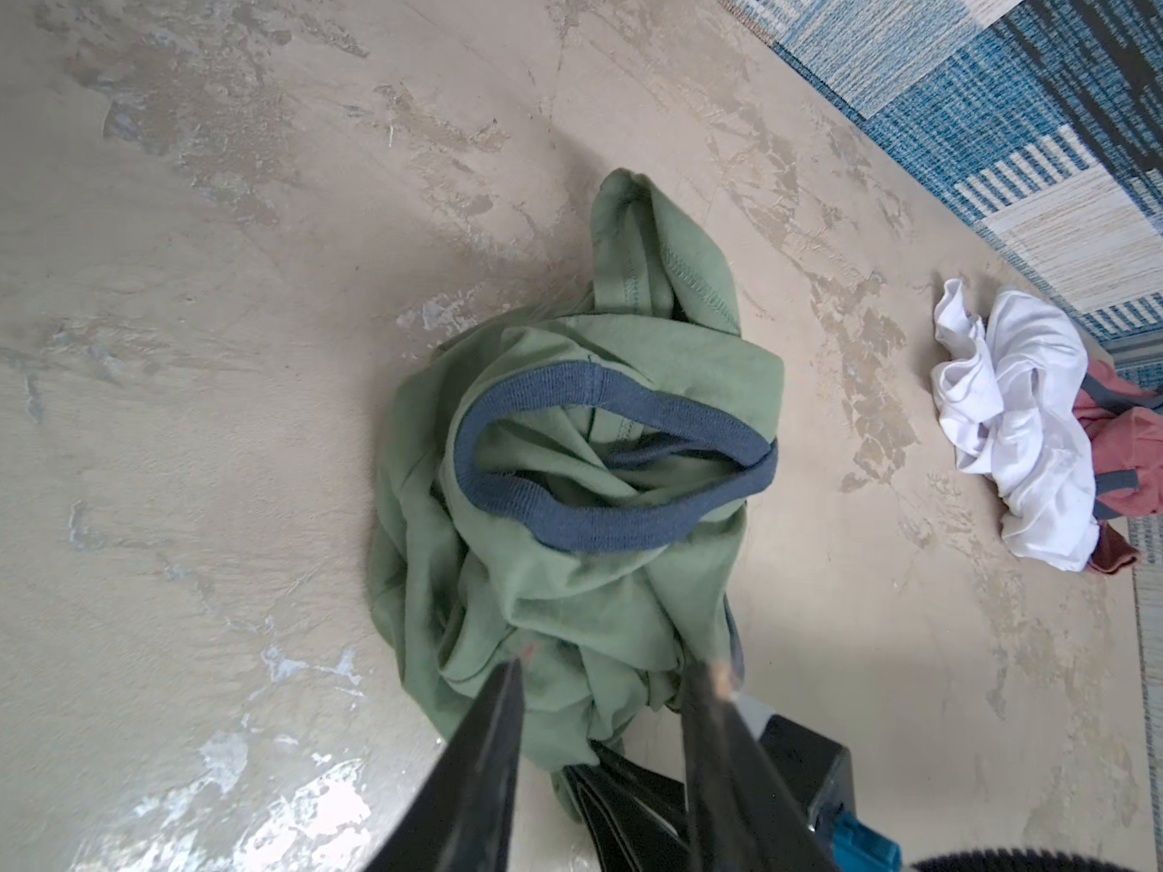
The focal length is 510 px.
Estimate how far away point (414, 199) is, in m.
0.28
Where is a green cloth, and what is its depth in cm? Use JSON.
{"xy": [597, 651], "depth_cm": 20.6}
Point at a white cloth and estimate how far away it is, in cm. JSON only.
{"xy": [1005, 387], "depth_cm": 49.2}
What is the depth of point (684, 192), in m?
0.38
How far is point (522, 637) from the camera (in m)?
0.20
